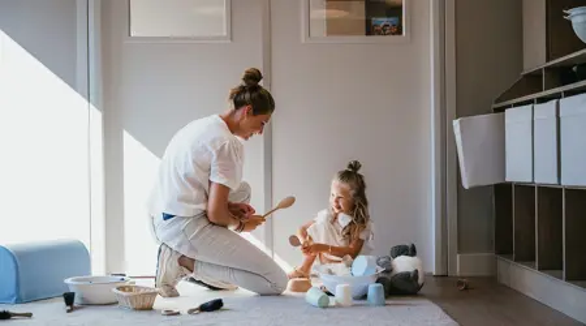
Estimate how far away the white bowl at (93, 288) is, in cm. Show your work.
Endpoints: (64, 282), (130, 281)
Physical span ≈ 22.9 cm
Span in pixels = √((130 − 64)² + (282 − 281)²) = 66 px
Focal length ≈ 770 px
Distance = focal length × physical span ÷ span in pixels = 770 × 22.9 ÷ 66 = 267.2 cm
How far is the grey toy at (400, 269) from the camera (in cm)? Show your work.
Endpoints: (400, 244), (400, 295)
Physical span ≈ 19.3 cm
Span in pixels = 295 − 244 = 51 px
Distance = focal length × physical span ÷ span in pixels = 770 × 19.3 ÷ 51 = 291.4 cm
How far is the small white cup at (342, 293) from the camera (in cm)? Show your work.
Endpoints: (343, 284), (343, 306)
Physical span ≈ 7.7 cm
Span in pixels = 306 − 284 = 22 px
Distance = focal length × physical span ÷ span in pixels = 770 × 7.7 ÷ 22 = 269.5 cm
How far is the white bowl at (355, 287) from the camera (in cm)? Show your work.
Endpoints: (319, 279), (376, 279)
Physical span ≈ 20.4 cm
Span in pixels = 376 − 319 = 57 px
Distance = focal length × physical span ÷ span in pixels = 770 × 20.4 ÷ 57 = 275.6 cm
